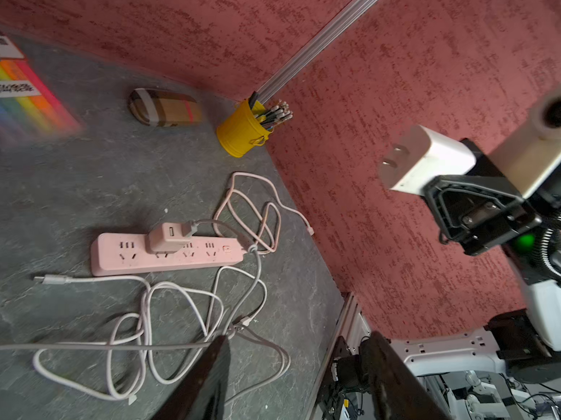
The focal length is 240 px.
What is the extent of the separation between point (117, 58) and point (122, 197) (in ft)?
0.980

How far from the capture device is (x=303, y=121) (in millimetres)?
834

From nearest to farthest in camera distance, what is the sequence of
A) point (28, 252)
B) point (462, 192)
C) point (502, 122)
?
point (462, 192)
point (28, 252)
point (502, 122)

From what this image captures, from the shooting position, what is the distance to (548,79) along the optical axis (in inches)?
21.17

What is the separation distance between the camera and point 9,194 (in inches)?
11.15

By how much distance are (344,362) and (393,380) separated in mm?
567

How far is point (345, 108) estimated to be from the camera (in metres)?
0.763

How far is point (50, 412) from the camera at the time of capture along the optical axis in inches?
9.43

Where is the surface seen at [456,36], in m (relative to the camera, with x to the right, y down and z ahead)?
(0.467, -0.430, 0.604)

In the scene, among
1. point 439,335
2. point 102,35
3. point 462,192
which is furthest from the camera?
point 439,335

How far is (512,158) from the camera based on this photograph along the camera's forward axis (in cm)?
20.3

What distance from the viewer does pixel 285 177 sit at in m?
0.904

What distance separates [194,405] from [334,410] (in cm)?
58.7

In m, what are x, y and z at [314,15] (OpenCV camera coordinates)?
(0.094, -0.496, 0.650)

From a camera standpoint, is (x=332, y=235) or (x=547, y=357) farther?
(x=332, y=235)

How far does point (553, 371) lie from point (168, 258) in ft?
2.032

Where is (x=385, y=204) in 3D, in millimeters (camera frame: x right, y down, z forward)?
(339, -18, 759)

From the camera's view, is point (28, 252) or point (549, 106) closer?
point (549, 106)

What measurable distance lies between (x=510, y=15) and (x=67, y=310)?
1000mm

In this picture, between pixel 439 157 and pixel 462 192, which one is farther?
pixel 462 192

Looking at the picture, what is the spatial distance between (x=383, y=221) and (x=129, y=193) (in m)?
0.687

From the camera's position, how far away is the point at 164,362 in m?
0.326

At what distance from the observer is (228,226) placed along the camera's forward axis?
506 millimetres
